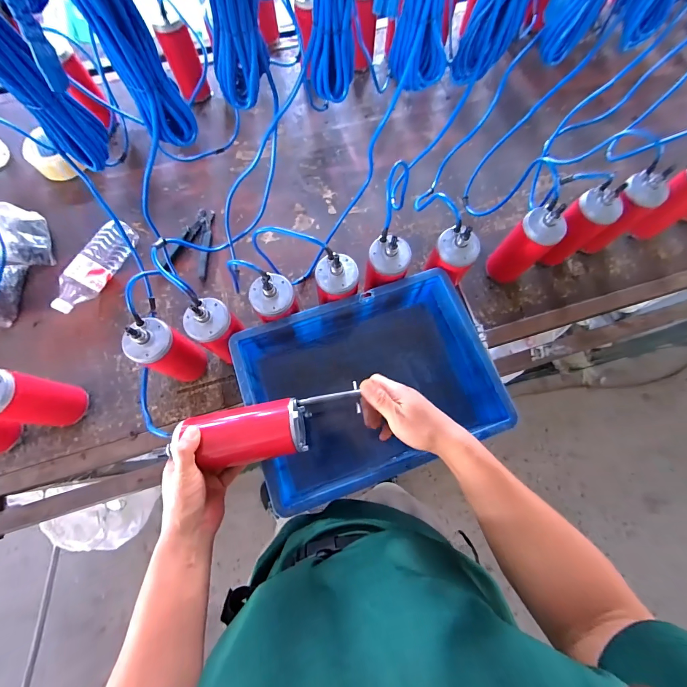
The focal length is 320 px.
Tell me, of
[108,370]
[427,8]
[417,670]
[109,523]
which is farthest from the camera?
[109,523]

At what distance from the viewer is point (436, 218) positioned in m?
0.791

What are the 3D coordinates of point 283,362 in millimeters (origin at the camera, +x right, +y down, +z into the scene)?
(-116, 37, 623)

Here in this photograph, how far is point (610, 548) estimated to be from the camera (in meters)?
1.283

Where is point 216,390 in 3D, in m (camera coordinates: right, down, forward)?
(-0.259, 0.095, 0.663)

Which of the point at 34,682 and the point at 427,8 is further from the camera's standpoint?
the point at 34,682

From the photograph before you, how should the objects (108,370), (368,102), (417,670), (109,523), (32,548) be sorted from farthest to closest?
(32,548)
(109,523)
(368,102)
(108,370)
(417,670)

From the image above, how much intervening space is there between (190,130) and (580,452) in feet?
5.258

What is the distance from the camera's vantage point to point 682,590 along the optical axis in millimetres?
1212

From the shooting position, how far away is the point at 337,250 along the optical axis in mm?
775

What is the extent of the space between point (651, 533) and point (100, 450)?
183.3 cm

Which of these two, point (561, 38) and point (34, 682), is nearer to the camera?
point (561, 38)

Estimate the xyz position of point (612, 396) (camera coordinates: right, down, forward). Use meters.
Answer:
(1.218, 0.242, 1.467)

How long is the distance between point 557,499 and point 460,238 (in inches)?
53.58

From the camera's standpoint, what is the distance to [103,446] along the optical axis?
0.622 meters

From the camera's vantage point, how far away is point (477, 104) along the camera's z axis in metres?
0.851

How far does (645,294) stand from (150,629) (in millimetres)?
1119

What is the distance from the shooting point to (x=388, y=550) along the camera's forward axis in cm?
34.5

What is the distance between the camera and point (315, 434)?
633 millimetres

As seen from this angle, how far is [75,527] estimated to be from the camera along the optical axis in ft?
3.454

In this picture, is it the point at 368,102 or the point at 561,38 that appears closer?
the point at 561,38

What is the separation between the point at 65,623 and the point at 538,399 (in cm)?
201.7

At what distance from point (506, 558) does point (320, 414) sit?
0.367m
